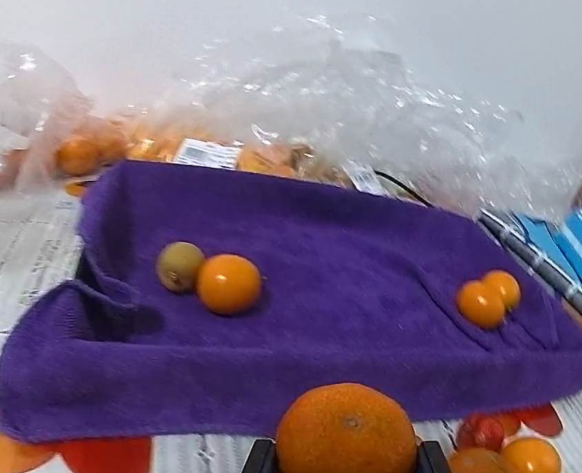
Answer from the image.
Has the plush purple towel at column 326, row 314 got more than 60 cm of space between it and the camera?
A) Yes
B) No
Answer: B) No
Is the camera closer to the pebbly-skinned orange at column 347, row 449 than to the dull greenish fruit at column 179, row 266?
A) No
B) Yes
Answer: B) Yes
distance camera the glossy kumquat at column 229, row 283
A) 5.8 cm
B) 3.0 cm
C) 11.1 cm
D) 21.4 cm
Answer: D) 21.4 cm
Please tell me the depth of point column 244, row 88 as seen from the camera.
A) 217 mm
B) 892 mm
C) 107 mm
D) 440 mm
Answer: D) 440 mm
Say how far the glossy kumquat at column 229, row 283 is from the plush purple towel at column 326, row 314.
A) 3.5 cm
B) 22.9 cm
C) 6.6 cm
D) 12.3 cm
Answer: C) 6.6 cm
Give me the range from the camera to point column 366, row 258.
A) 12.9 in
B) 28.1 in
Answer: A) 12.9 in
